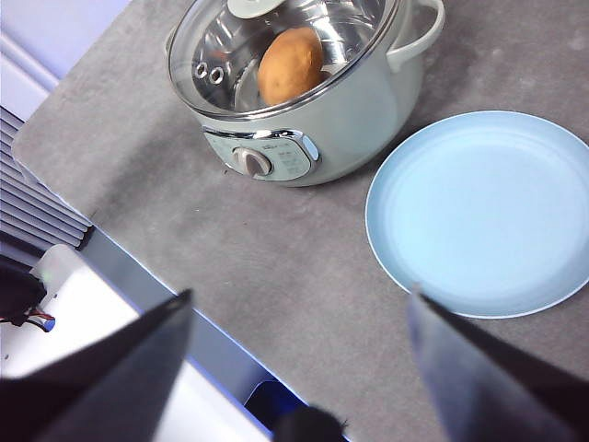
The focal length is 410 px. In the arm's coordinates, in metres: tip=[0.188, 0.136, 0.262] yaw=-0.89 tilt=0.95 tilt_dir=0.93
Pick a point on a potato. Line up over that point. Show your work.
Potato: pixel (289, 71)
Going straight down, the gripper lands at: (398, 403)
Error right in the picture ≈ -0.061 m
Error up in the picture ≈ 0.294 m
Picture right, in the arm's axes = (cos(yaw), sin(yaw)) = (cos(-0.89), sin(-0.89)) = (0.629, -0.777)
Picture up, in the arm's axes = (-sin(yaw), cos(yaw)) = (0.777, 0.629)
Move = error right * picture right + error up * picture up = -0.061 * (0.629, -0.777) + 0.294 * (0.777, 0.629) = (0.190, 0.232) m
Goal = tip + move = (0.188, 0.136) + (0.190, 0.232) = (0.378, 0.368) m
Distance to move = sqrt(0.190^2 + 0.232^2) = 0.300 m
Lined up to begin with (within 0.02 m)? 0.300 >= 0.02, so no
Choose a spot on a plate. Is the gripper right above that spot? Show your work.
Plate: pixel (477, 204)
Going straight down, the gripper lands at: (398, 403)
Error right in the picture ≈ 0.092 m
Error up in the picture ≈ 0.164 m
Picture right, in the arm's axes = (cos(yaw), sin(yaw)) = (cos(-0.89), sin(-0.89)) = (0.629, -0.777)
Picture up, in the arm's axes = (-sin(yaw), cos(yaw)) = (0.777, 0.629)
Move = error right * picture right + error up * picture up = 0.092 * (0.629, -0.777) + 0.164 * (0.777, 0.629) = (0.185, 0.032) m
Goal = tip + move = (0.188, 0.136) + (0.185, 0.032) = (0.373, 0.168) m
Distance to move = sqrt(0.185^2 + 0.032^2) = 0.188 m
Lined up (within 0.02 m)? 0.188 >= 0.02, so no
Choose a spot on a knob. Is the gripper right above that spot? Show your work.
Knob: pixel (252, 163)
Going straight down, the gripper lands at: (398, 403)
Error right in the picture ≈ -0.103 m
Error up in the picture ≈ 0.203 m
Picture right, in the arm's axes = (cos(yaw), sin(yaw)) = (cos(-0.89), sin(-0.89)) = (0.629, -0.777)
Picture up, in the arm's axes = (-sin(yaw), cos(yaw)) = (0.777, 0.629)
Move = error right * picture right + error up * picture up = -0.103 * (0.629, -0.777) + 0.203 * (0.777, 0.629) = (0.093, 0.208) m
Goal = tip + move = (0.188, 0.136) + (0.093, 0.208) = (0.281, 0.344) m
Distance to move = sqrt(0.093^2 + 0.208^2) = 0.228 m
Lined up (within 0.02 m)? 0.228 >= 0.02, so no
